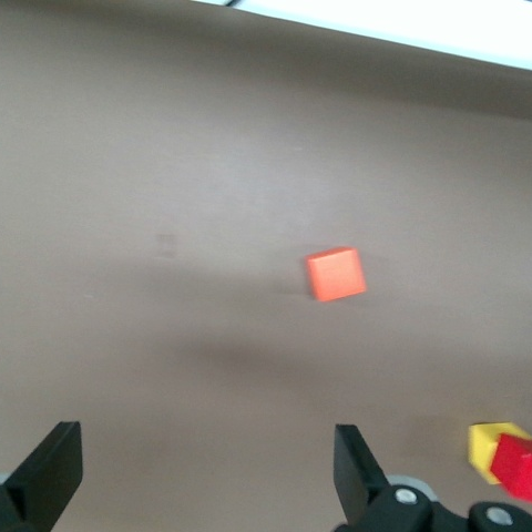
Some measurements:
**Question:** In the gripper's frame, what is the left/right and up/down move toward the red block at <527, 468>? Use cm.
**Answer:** You'd move 30.7 cm to the right and 16.2 cm down.

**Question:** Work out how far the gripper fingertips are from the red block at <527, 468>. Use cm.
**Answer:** About 43.2 cm from the red block at <527, 468>.

